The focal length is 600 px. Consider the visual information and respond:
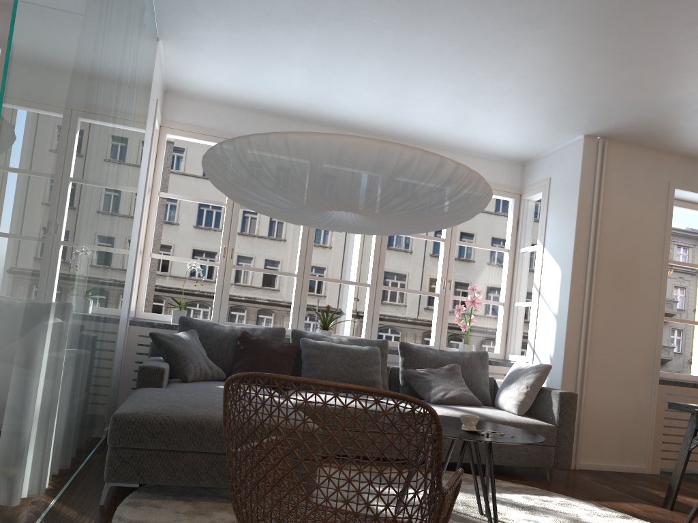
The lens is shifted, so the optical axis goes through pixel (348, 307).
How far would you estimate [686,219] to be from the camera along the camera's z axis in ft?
70.2

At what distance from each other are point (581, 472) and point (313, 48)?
380 centimetres

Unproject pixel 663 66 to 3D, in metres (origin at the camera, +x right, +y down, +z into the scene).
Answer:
(1.99, -1.53, 3.82)

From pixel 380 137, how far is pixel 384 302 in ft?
165

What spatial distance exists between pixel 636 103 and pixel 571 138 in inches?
32.8

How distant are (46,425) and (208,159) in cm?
133

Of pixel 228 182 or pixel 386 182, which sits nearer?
pixel 386 182

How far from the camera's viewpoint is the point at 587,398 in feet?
16.5

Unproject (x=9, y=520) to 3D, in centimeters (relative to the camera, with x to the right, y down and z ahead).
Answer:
(-107, 68, 191)

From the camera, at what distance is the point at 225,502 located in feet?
9.38

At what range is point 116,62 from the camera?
2.74m

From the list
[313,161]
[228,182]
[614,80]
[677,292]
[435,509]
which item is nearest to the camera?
[435,509]

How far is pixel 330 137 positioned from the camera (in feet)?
7.83

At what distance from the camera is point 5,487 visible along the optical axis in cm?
181

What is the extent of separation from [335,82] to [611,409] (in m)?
3.50

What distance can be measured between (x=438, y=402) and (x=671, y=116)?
278 cm

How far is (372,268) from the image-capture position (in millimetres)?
5575

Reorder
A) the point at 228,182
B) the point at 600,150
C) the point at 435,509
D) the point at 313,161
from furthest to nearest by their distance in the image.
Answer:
1. the point at 600,150
2. the point at 228,182
3. the point at 313,161
4. the point at 435,509

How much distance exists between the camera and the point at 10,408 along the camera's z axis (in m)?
1.76

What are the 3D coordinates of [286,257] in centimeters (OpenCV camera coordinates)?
(-620, -495, 5995)

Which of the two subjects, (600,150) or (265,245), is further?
(265,245)

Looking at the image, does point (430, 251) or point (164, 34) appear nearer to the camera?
point (164, 34)

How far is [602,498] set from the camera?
3928mm
